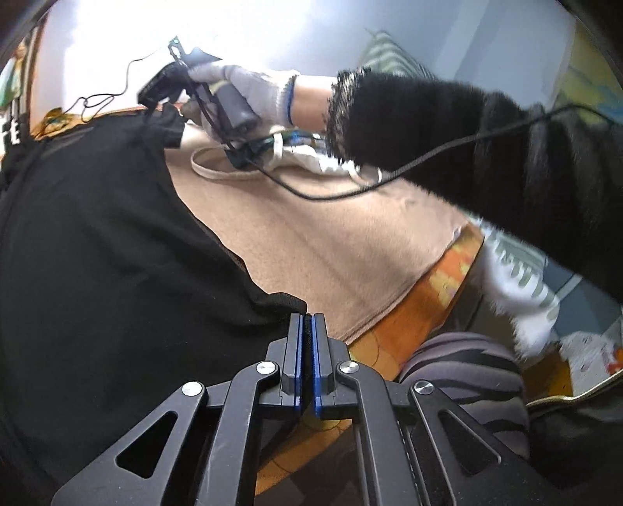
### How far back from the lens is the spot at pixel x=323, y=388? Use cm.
6.5 cm

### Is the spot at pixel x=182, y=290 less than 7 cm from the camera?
No

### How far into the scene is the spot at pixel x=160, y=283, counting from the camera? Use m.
0.117 m

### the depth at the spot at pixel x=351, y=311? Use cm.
16.7 cm

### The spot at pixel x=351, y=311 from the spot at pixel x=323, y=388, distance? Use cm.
10.5 cm

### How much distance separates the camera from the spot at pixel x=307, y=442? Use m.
0.096 m

